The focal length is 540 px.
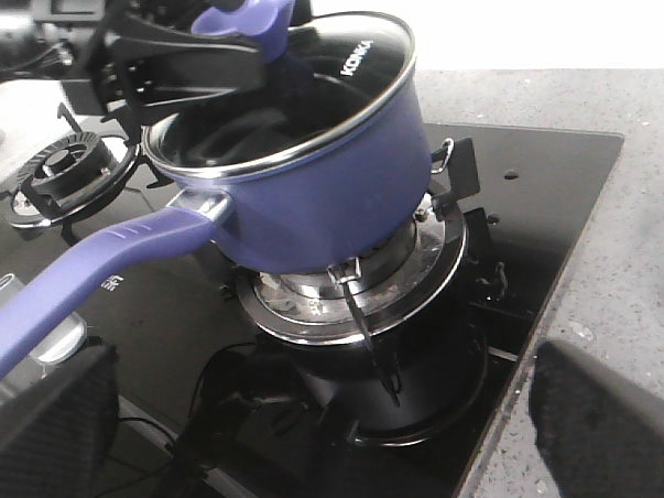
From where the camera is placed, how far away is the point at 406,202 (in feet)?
1.031

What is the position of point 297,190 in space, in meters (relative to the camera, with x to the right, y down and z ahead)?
(-0.017, -0.030, 0.274)

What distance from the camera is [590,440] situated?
0.095 meters

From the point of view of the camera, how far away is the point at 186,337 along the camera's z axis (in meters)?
0.410

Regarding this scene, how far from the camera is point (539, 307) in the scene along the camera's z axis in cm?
32.6

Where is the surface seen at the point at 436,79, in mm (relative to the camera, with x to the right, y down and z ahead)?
(111, -180, 572)

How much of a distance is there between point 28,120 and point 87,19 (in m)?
0.791

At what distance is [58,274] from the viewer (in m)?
0.236

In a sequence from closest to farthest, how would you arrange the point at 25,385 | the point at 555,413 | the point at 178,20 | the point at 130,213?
the point at 555,413
the point at 178,20
the point at 25,385
the point at 130,213

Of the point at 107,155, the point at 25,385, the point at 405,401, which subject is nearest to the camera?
the point at 405,401

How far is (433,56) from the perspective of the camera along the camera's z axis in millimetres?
583

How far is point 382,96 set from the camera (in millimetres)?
267

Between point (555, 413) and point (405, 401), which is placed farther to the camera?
point (405, 401)

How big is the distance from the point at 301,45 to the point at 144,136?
0.353ft

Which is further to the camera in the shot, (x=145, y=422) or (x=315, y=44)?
(x=145, y=422)

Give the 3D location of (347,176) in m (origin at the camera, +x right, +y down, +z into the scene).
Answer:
(0.008, -0.037, 0.277)

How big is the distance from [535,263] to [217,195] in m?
0.206

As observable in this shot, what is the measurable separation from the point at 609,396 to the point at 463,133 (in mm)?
415

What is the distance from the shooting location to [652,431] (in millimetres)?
79

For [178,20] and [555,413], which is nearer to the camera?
[555,413]

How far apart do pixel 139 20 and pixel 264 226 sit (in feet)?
0.387

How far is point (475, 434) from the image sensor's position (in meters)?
0.286

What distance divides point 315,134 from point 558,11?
0.341 metres
